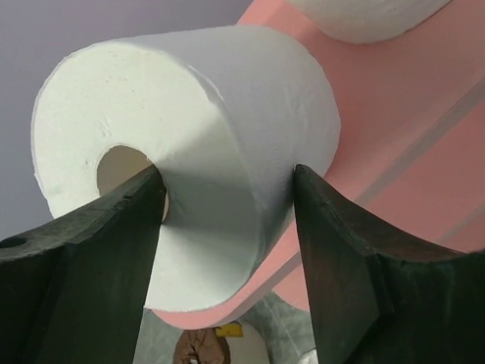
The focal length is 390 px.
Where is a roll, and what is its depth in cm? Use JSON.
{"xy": [224, 106], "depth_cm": 11.5}
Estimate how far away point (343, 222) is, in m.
0.088
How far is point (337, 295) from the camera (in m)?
0.079
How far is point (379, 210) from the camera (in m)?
0.362
